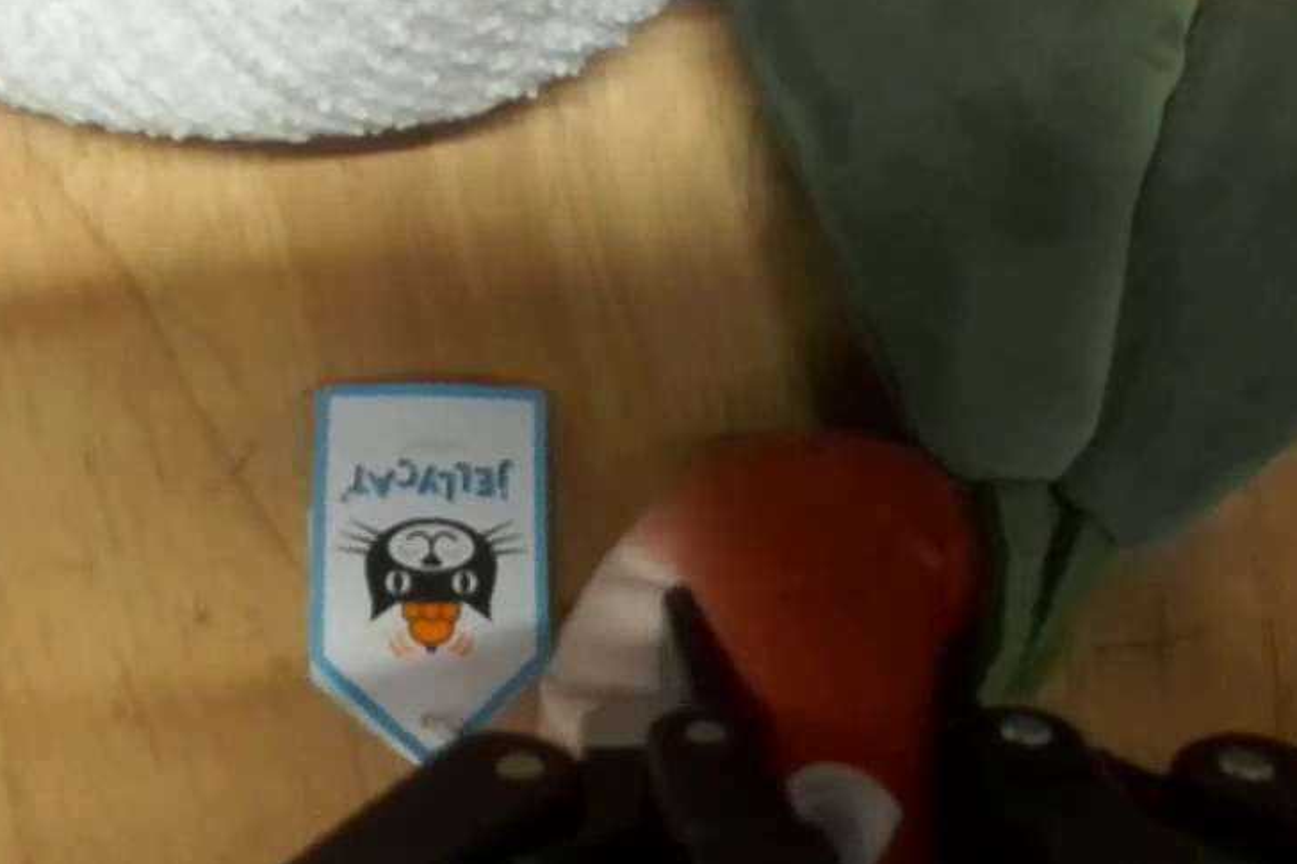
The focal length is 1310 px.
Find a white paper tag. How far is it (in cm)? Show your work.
Position in the image: (426, 448)
Opposite edges: (312, 572), (546, 572)
Size in the image = 546 - 312 = 234 px
Actual size ≈ 3.3 cm
Distance = focal length * actual size / size in the image = 1310 * 3.3 / 234 = 18.5 cm
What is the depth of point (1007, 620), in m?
0.154
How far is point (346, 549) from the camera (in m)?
0.185
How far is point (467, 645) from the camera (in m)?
0.188
